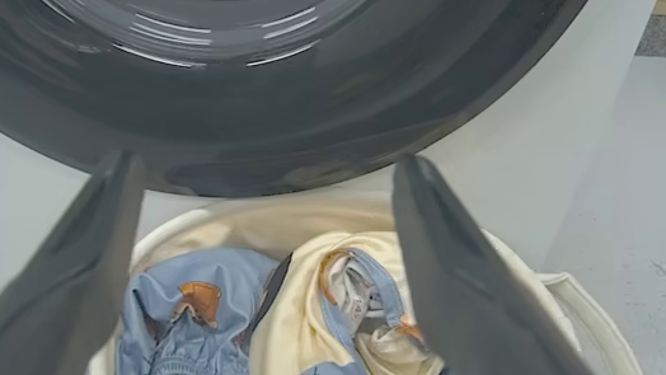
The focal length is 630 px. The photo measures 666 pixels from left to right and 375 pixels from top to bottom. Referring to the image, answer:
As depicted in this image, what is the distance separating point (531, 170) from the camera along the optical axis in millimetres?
498

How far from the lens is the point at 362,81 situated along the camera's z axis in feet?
1.317

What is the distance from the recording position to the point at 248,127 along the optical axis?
16.60 inches

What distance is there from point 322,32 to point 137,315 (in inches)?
8.64

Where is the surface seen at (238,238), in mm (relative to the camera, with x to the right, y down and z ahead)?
(-74, 40, 496)

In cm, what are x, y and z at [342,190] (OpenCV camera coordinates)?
(0.7, 0.2, 50.0)

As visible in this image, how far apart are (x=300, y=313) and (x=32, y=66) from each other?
24.2 centimetres

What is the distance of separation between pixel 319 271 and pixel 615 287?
45.6 cm

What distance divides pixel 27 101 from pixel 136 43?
83 millimetres

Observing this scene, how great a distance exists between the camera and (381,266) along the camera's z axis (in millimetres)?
425

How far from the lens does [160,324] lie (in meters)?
0.422

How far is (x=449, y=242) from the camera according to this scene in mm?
86

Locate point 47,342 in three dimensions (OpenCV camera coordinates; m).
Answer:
(-0.034, 0.018, 0.075)

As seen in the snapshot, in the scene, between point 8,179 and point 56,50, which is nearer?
point 56,50

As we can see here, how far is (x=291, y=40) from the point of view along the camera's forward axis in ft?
1.406

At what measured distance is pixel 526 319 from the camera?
73mm

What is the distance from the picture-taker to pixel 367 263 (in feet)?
1.371

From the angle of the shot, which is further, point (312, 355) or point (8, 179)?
point (8, 179)

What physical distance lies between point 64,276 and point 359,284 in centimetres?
36.3

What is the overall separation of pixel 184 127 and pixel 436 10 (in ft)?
0.606
